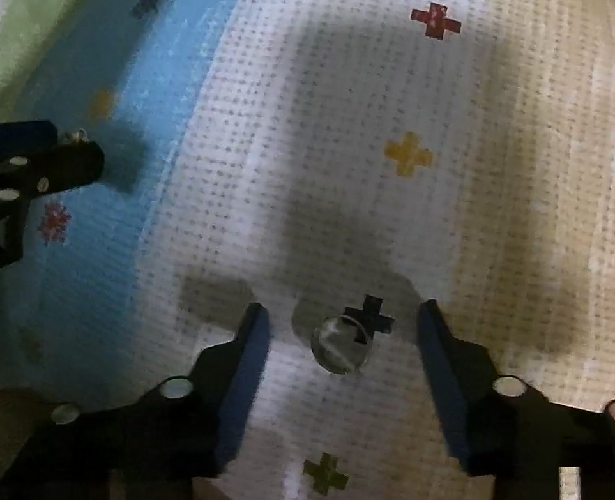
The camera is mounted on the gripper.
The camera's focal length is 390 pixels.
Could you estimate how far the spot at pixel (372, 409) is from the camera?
11.9 cm from the camera.
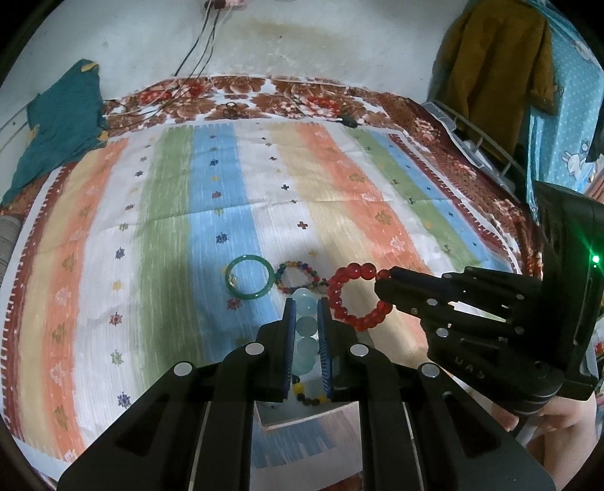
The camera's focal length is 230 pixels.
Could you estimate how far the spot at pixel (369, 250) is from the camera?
41.7 cm from the camera.
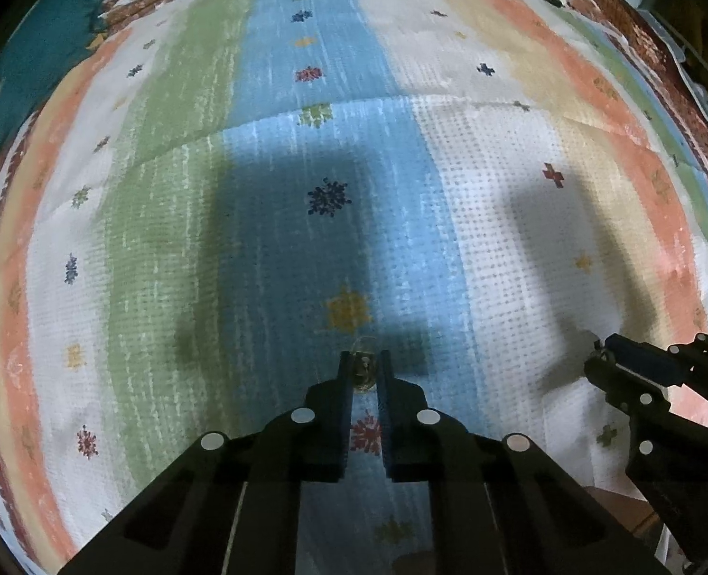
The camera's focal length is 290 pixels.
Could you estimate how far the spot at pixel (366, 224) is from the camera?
14.0 cm from the camera.
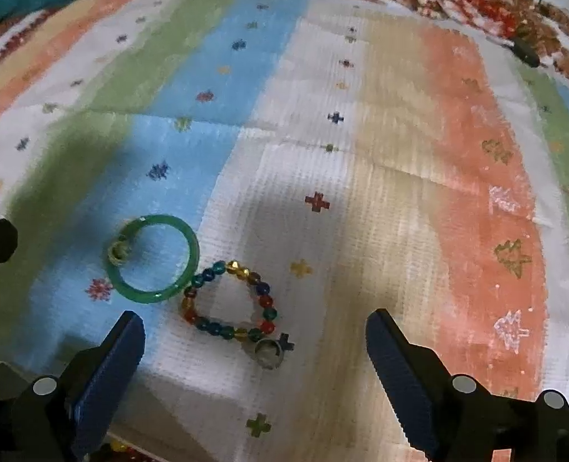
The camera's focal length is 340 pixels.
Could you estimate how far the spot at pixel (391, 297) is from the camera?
23.9 cm from the camera.
